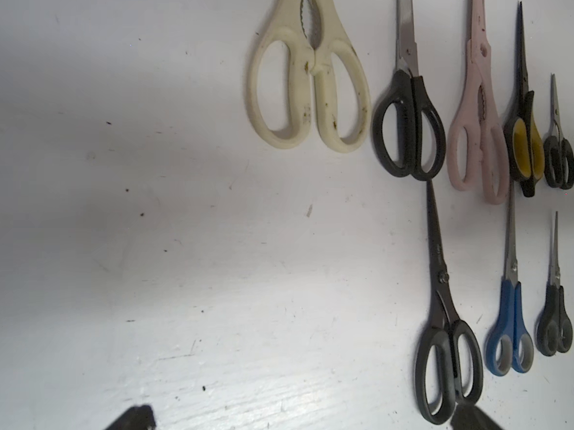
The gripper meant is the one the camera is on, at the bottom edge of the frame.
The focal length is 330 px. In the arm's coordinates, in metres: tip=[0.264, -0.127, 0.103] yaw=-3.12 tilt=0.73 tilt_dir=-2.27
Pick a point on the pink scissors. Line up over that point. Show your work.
Pink scissors: at (477, 119)
Where the gripper would land: (217, 343)
Offset right in the picture: about 0.216 m
Offset up in the picture: about 0.150 m
Picture right, in the arm's axes = (cos(yaw), sin(yaw)) = (cos(-3.12), sin(-3.12)) = (-1.000, -0.022)
Picture up, in the arm's axes = (-sin(yaw), cos(yaw)) = (0.022, -1.000)
Move = offset right * picture right + offset up * picture up = 0.216 * (-1.000, -0.022) + 0.150 * (0.022, -1.000) = (-0.213, -0.155) m
Goal = tip + move = (0.264, -0.127) + (-0.213, -0.155) = (0.051, -0.282) m
Distance to move = sqrt((-0.213)^2 + (-0.155)^2) = 0.263 m
Lined up to begin with (within 0.02 m)? 0.263 >= 0.02, so no
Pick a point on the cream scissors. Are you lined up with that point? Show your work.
Cream scissors: at (285, 33)
Where the gripper would land: (217, 343)
Offset right in the picture: about 0.035 m
Offset up in the picture: about 0.164 m
Picture right, in the arm's axes = (cos(yaw), sin(yaw)) = (cos(-3.12), sin(-3.12)) = (-1.000, -0.022)
Picture up, in the arm's axes = (-sin(yaw), cos(yaw)) = (0.022, -1.000)
Move = offset right * picture right + offset up * picture up = 0.035 * (-1.000, -0.022) + 0.164 * (0.022, -1.000) = (-0.031, -0.165) m
Goal = tip + move = (0.264, -0.127) + (-0.031, -0.165) = (0.233, -0.292) m
Distance to move = sqrt((-0.031)^2 + (-0.165)^2) = 0.168 m
Lined up (within 0.02 m)? 0.168 >= 0.02, so no
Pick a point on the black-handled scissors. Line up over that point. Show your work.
Black-handled scissors: at (405, 96)
Where the gripper would land: (217, 343)
Offset right in the picture: about 0.130 m
Offset up in the picture: about 0.149 m
Picture right, in the arm's axes = (cos(yaw), sin(yaw)) = (cos(-3.12), sin(-3.12)) = (-1.000, -0.022)
Picture up, in the arm's axes = (-sin(yaw), cos(yaw)) = (0.022, -1.000)
Move = offset right * picture right + offset up * picture up = 0.130 * (-1.000, -0.022) + 0.149 * (0.022, -1.000) = (-0.127, -0.152) m
Goal = tip + move = (0.264, -0.127) + (-0.127, -0.152) = (0.137, -0.279) m
Distance to move = sqrt((-0.127)^2 + (-0.152)^2) = 0.198 m
Lined up to begin with (within 0.02 m)? 0.198 >= 0.02, so no
